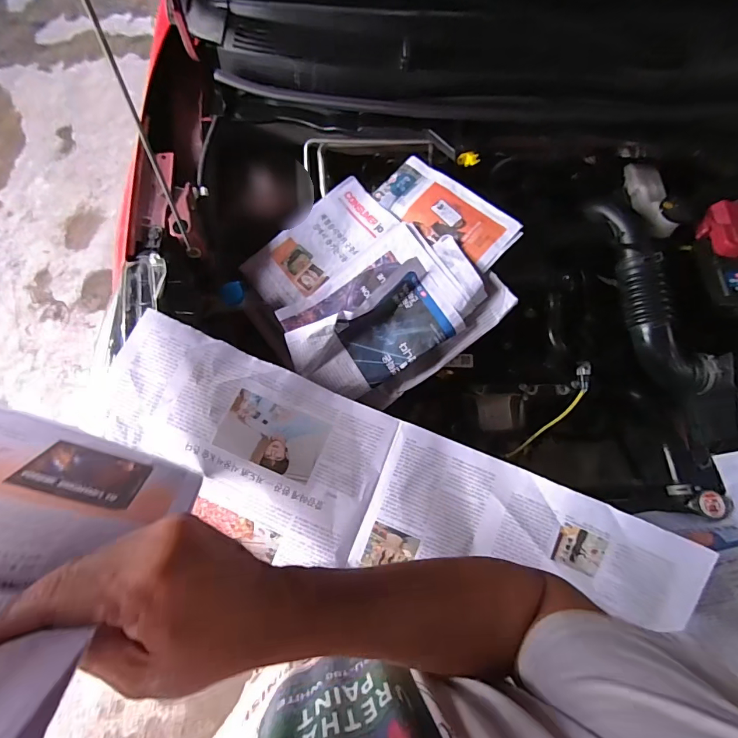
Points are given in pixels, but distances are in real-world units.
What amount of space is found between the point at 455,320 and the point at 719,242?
19.85 inches

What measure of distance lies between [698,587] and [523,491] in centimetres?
20.3

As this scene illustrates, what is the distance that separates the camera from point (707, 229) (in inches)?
29.07

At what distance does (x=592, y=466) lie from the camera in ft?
4.409

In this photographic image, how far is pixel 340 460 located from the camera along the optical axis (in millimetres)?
564

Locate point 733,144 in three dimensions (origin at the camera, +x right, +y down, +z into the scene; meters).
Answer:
(0.638, -0.393, 0.729)

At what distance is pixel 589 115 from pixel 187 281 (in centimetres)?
75.6

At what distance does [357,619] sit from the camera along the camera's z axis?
270mm

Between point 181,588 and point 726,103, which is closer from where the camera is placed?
point 181,588

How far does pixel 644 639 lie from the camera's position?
0.919 ft

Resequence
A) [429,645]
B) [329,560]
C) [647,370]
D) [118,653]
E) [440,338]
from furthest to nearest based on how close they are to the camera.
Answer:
[647,370] → [440,338] → [329,560] → [429,645] → [118,653]

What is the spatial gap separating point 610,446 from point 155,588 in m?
1.396

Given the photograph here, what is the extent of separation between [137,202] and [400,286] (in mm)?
445

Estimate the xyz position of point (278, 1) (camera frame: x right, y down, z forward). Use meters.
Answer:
(-0.155, -0.630, 0.713)

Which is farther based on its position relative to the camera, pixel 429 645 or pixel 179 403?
pixel 179 403

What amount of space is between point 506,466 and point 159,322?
515 millimetres

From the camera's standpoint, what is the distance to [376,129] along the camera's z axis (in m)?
0.711

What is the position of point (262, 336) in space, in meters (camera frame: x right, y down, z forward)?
(-0.197, -0.059, 0.765)

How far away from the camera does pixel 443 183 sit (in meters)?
0.711

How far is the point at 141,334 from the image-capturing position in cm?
57.3

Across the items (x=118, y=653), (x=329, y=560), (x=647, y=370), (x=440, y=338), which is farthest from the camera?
(x=647, y=370)

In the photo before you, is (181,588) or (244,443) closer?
(181,588)

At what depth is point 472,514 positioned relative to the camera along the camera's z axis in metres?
0.554
